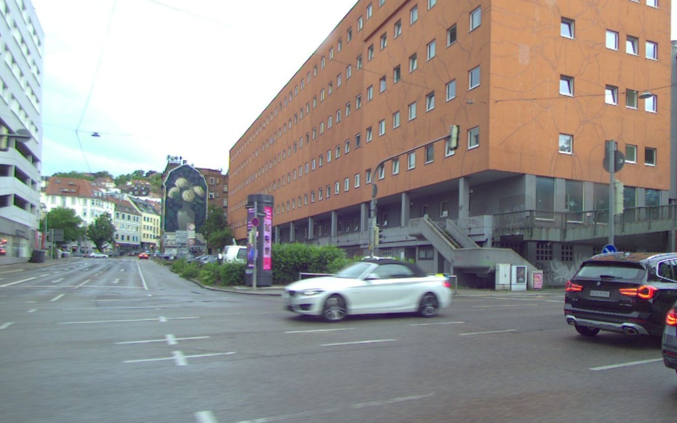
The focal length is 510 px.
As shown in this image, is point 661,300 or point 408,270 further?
point 408,270

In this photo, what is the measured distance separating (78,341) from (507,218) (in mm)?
31764

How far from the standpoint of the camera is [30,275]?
97.3ft

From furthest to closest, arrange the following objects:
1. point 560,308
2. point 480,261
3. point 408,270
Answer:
1. point 480,261
2. point 408,270
3. point 560,308

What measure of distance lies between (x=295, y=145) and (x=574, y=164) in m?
43.7

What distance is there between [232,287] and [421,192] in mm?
25478

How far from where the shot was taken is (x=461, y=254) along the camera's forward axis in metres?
30.7

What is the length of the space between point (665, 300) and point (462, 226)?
1189 inches

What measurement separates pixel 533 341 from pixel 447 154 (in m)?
29.6

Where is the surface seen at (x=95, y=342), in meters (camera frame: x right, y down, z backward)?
(-3.88, 2.02, -8.14)

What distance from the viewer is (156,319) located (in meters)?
10.9

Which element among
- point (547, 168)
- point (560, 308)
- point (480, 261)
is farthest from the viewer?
point (547, 168)

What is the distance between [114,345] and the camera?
793 centimetres

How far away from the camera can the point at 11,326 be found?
391 inches

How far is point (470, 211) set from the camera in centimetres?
3962

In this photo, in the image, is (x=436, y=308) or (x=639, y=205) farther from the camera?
(x=639, y=205)

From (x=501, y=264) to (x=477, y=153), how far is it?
26.9ft

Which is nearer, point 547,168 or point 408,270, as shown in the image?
point 408,270

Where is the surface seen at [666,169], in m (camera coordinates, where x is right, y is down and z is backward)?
(28.41, -3.51, -44.07)

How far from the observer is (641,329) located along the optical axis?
5.31 m

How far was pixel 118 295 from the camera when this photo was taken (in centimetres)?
1801

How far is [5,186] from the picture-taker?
161 ft

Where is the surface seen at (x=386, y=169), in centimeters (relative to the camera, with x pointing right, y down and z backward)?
(436, -363, -4650)
